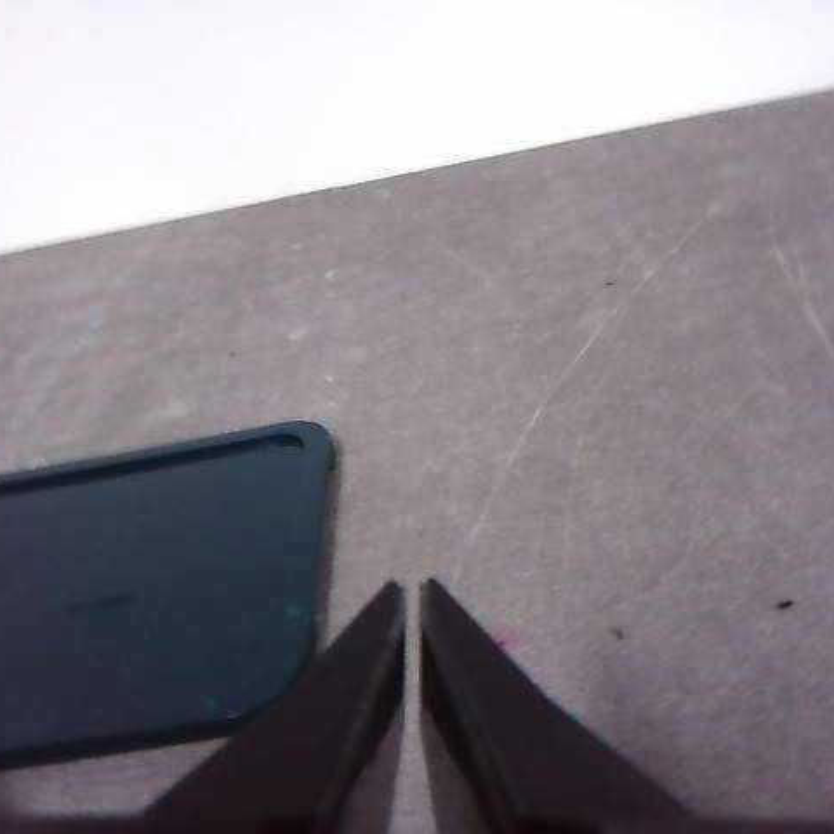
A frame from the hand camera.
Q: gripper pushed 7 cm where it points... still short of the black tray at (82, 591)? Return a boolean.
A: true
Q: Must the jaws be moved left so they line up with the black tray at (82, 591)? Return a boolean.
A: true
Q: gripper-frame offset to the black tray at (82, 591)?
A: left: 13.1 cm, down: 10.8 cm, forward: 16.4 cm
